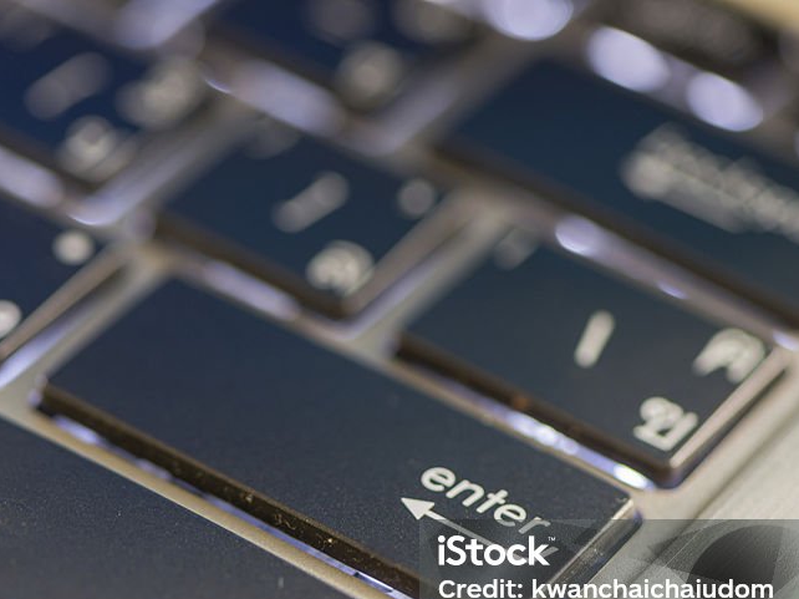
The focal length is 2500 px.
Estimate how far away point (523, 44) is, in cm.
17.7
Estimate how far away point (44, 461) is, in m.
0.15
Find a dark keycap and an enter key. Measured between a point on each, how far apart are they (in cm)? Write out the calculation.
Dark keycap: pixel (105, 582), depth: about 14.0 cm
Enter key: pixel (344, 456), depth: about 14.6 cm
Offset across the image: about 1.5 cm
Depth offset = 14.6 - 14.0 = 0.6 cm
Straight-line distance = sqrt(offset across the image^2 + depth offset^2) = sqrt(1.5^2 + 0.6^2) = 1.6 cm
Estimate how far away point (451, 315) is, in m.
0.16
